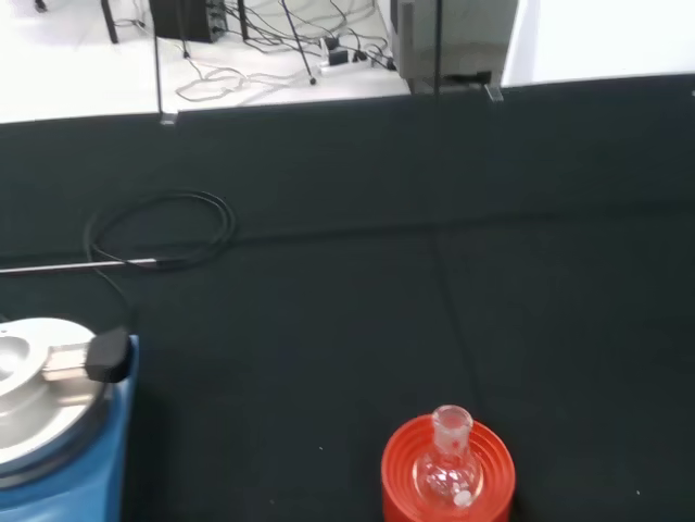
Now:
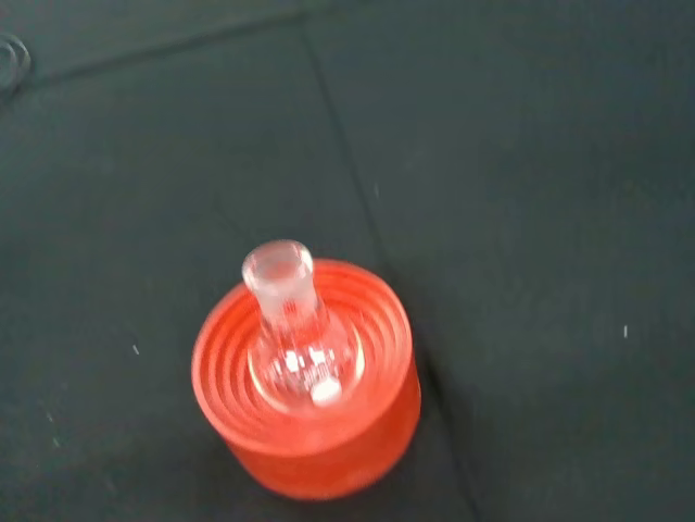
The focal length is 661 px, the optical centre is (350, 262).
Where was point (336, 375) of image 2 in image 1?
[468, 489]
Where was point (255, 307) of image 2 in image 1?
[418, 436]
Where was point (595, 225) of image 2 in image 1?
[624, 421]
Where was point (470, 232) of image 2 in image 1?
[542, 409]
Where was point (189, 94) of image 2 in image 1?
[350, 271]
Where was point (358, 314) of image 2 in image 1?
[479, 453]
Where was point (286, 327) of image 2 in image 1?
[448, 455]
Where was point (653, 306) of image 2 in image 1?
[656, 482]
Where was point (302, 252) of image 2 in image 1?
[467, 415]
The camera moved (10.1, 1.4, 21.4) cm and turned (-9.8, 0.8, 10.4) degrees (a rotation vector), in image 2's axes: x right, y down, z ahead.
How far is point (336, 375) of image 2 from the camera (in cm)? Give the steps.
In image 1: (468, 489)
Lens distortion: small
With the camera's turn undone = (468, 489) rotated by (9.8, -0.8, -10.4) degrees = (481, 346)
Parallax in x = 481 - 336 = 145 px
Pixels from centre = 481 - 350 = 131 px
Depth = (focal length · move right - pixels from centre · move ahead) / parallax = (661 · 10.1 - 131 · 21.4) / 145 = (6676.1 - 2803.4) / 145 = 3872.7 / 145 = 26.7 cm
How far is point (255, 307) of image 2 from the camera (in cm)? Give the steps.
In image 1: (418, 436)
Lens distortion: small
With the camera's turn undone = (418, 436) rotated by (9.8, -0.8, -10.4) degrees = (426, 306)
Parallax in x = 426 - 255 = 171 px
Pixels from centre = 426 - 350 = 76 px
Depth = (focal length · move right - pixels from centre · move ahead) / parallax = (661 · 10.1 - 76 · 21.4) / 171 = (6676.1 - 1626.4) / 171 = 5049.7 / 171 = 29.5 cm
